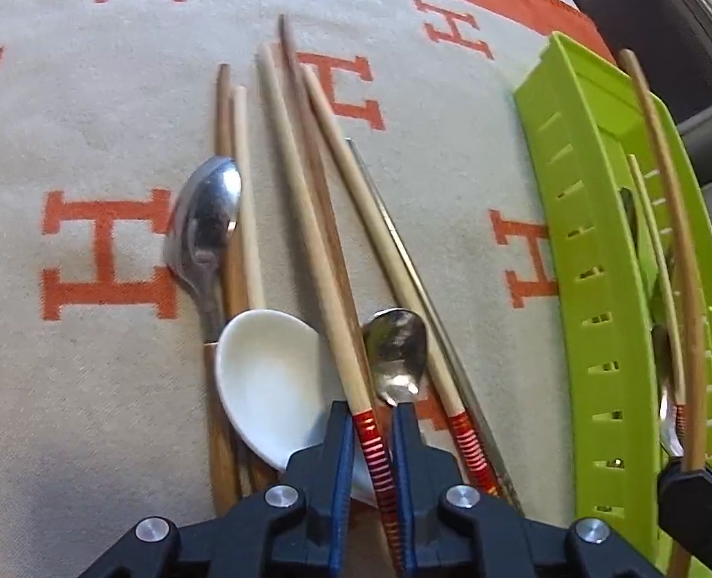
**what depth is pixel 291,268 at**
Pixel 291,268 sits about 138 mm away.

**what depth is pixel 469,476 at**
Pixel 469,476 sits about 137 mm away.

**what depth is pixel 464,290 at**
Pixel 464,290 sits about 160 mm away.

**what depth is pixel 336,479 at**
Pixel 336,479 sits about 84 mm away.

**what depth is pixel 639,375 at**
Pixel 639,375 sits about 130 mm away.

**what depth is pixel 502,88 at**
Pixel 502,88 sits about 209 mm away.

